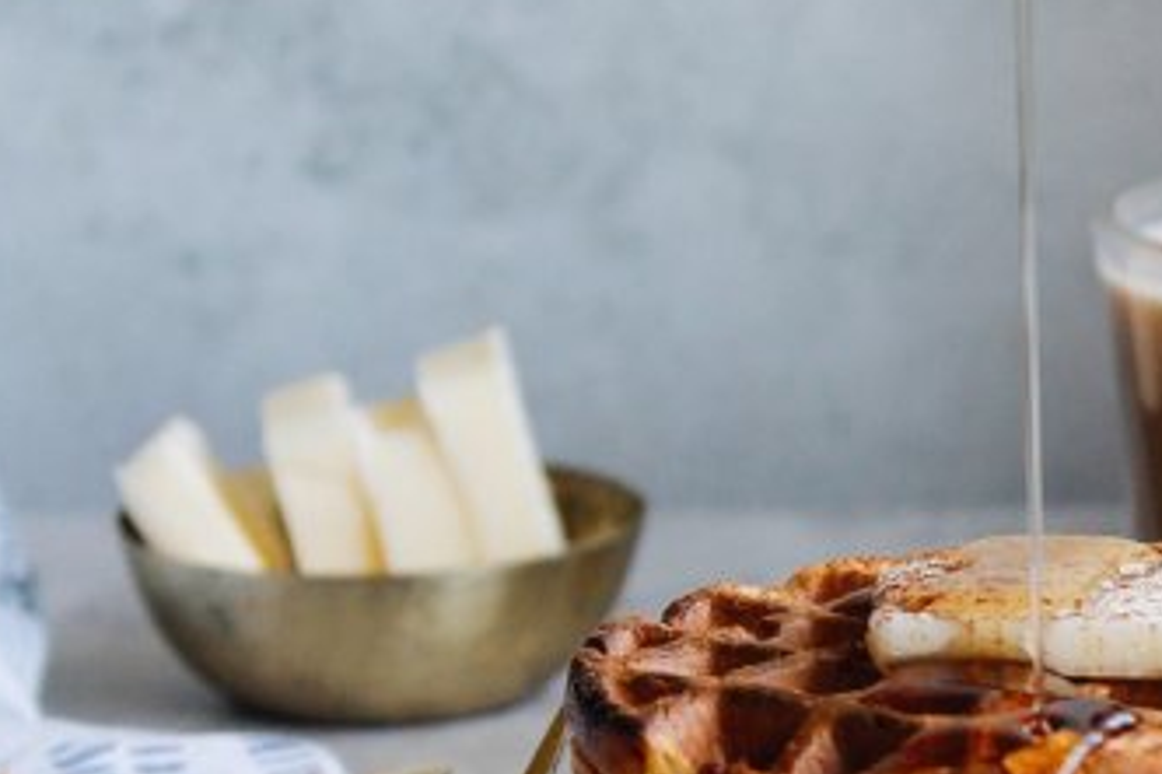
Input: Report the depth difference of the cube of butter located at column 491, row 446 with respect to the top waffle located at column 1016, row 761. Round it.
Output: By about 30 cm.
Input: The small brass bowl located at column 393, row 621 — depth? Round it.
Output: 78 cm or so.
Input: In this picture, how far from the camera is point column 82, row 64? Round it.
Output: That's 96 cm.
Input: How far away does the pat of butter located at column 1086, row 611 sit from the point where this was shot? Round it.
Output: Roughly 55 cm.
Input: Point column 813, row 260 — depth? Round it.
Output: 97 cm from the camera.
Input: Compute the depth of point column 43, row 292 in camera coordinates. Round it.
Output: 98 cm, roughly.
